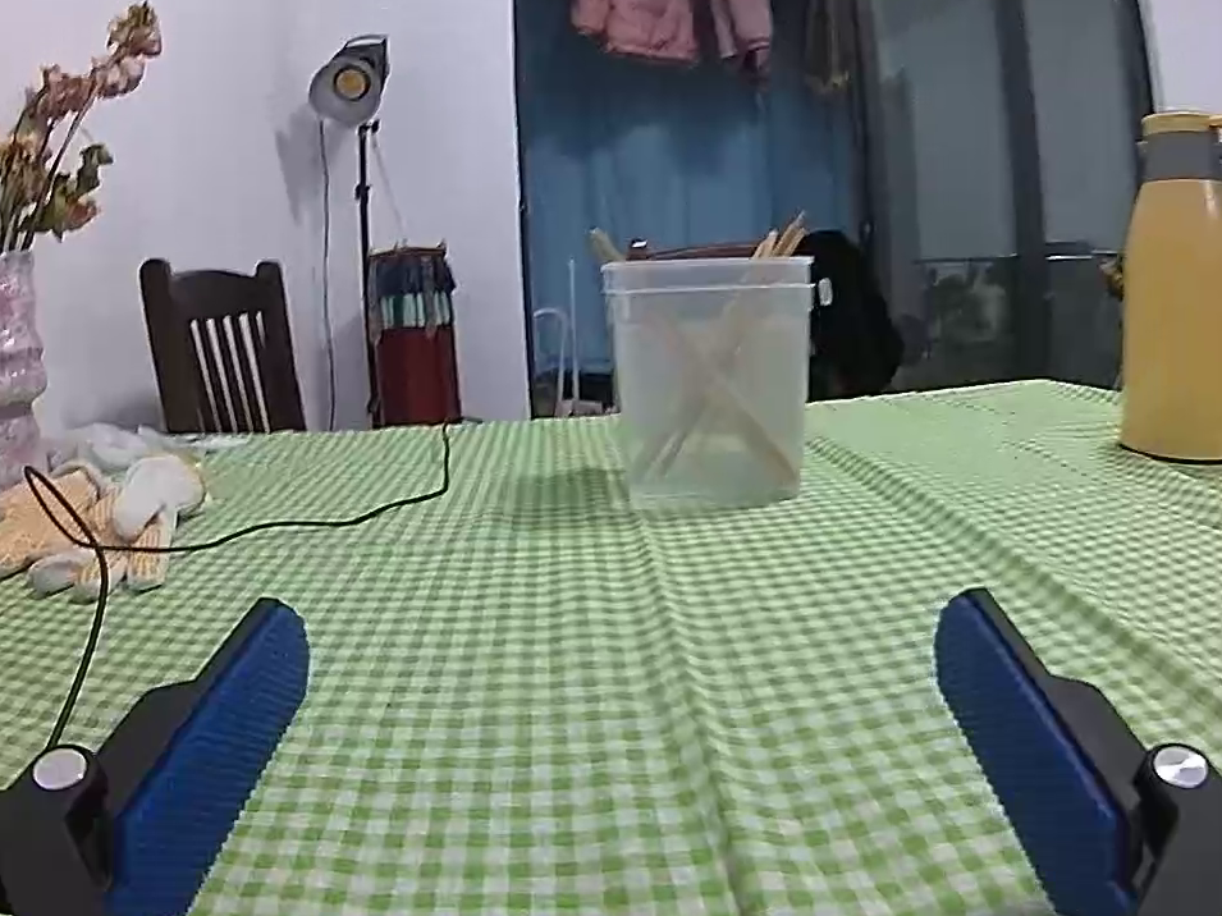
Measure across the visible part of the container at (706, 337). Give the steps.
True size ≈ 13.7 cm
Opposite edges: (615, 383), (806, 381)
Apparent size = √((806 - 615)² + (383 - 381)²) = 191 px
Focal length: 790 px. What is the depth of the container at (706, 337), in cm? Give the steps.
Distance from the camera = focal length · true size / apparent size = 790 · 13.7 / 191 = 56.7 cm
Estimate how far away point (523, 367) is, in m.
2.237
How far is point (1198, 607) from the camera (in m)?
0.304
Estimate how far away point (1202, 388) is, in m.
0.541
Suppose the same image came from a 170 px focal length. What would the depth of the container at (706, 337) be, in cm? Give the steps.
Distance from the camera = focal length · true size / apparent size = 170 · 13.7 / 191 = 12.2 cm
